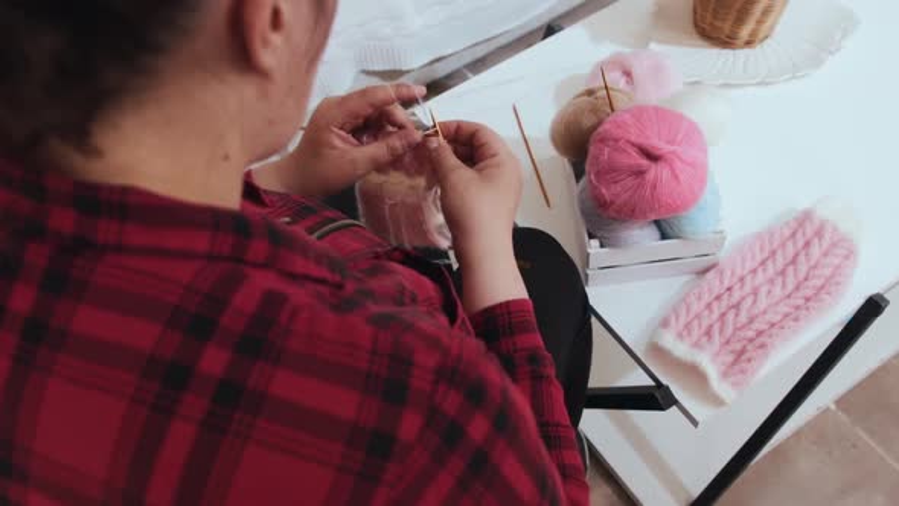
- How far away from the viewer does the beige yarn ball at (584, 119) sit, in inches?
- It's about 37.8 inches away.
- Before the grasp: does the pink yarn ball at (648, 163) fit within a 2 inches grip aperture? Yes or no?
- No.
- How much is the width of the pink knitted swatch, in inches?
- Looks like 3.6 inches.
